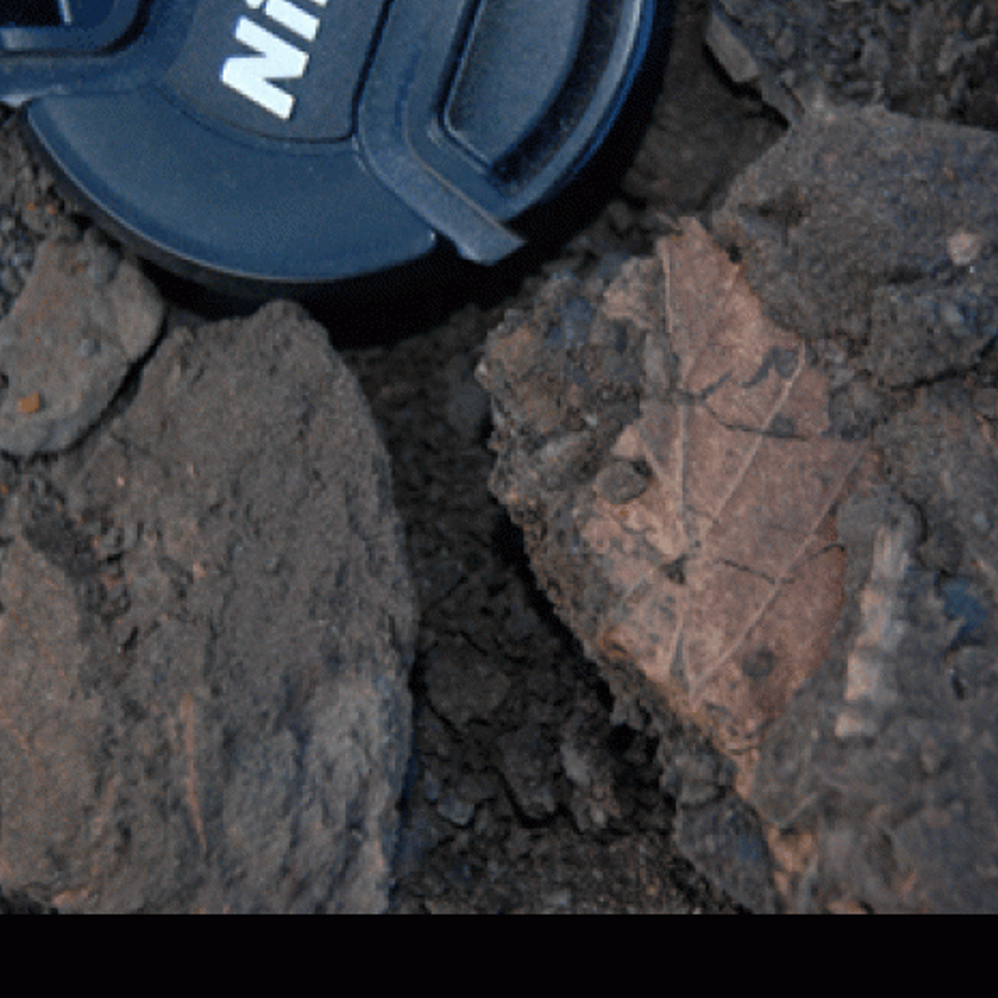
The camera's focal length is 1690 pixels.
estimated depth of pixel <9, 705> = 13 centimeters.
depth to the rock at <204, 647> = 13 centimeters.
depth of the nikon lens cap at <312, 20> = 14 centimeters.
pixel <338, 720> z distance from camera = 13 centimeters.
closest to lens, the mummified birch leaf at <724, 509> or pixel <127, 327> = The mummified birch leaf at <724, 509>.
